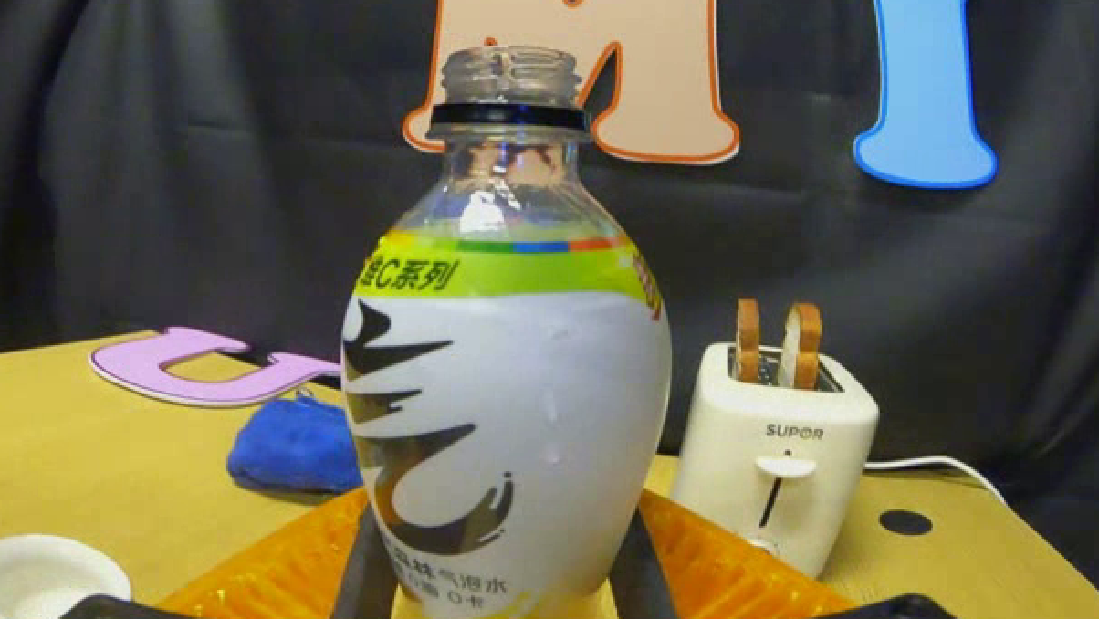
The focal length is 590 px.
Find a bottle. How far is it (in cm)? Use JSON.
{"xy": [504, 338], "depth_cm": 8.2}
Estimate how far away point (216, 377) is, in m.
0.731
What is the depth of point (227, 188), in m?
0.893
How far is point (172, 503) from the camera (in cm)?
38.5
